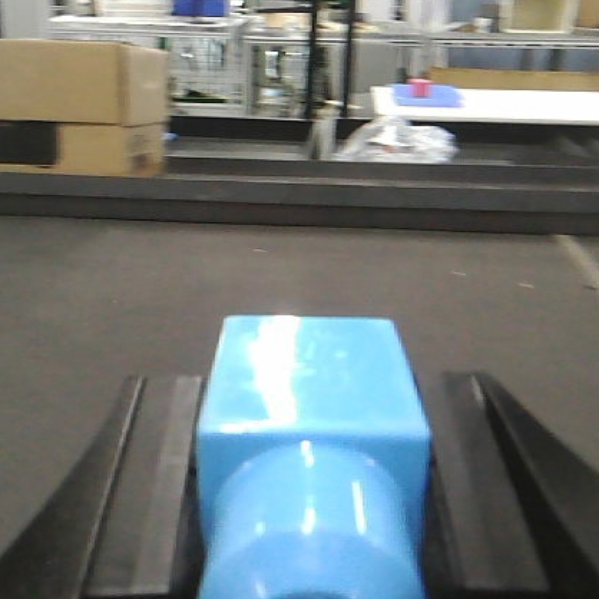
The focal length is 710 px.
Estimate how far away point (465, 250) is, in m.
1.080
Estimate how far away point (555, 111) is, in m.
2.246
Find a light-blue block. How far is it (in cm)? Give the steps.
Position in the image: (313, 429)
Edges: (197, 457), (429, 457)
Apparent size = 429 - 197 = 232 px
True size ≈ 2.9 cm
Distance from the camera = focal length · true size / apparent size = 710 · 2.9 / 232 = 8.9 cm
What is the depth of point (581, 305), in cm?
91.6
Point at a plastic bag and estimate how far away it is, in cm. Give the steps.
Position in the image: (389, 141)
Edges: (349, 138), (454, 141)
Apparent size = √((454 - 349)² + (141 - 138)²) = 105 px
True size ≈ 26.8 cm
Distance from the camera = focal length · true size / apparent size = 710 · 26.8 / 105 = 181.2 cm
